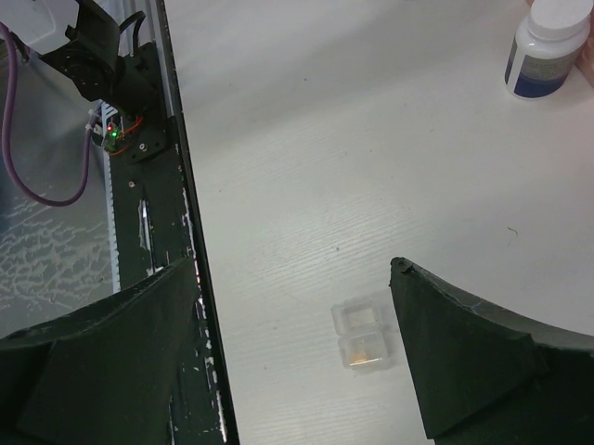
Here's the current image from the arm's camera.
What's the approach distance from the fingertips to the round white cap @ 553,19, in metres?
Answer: 0.20 m more.
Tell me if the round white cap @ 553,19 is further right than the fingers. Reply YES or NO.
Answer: YES
